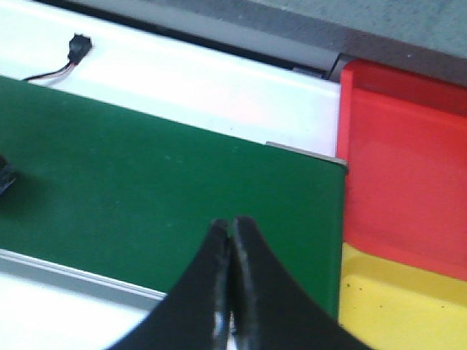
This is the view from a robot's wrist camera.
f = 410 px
Pulling the red tray located at (420,138) to centre it in the picture: is the trailing edge its left or right side?
Options: right | left
Answer: right
If I push the red tray located at (420,138) from its right side, will it move toward the centre or away from the centre of the photo?
Options: away from the centre | toward the centre
Answer: toward the centre
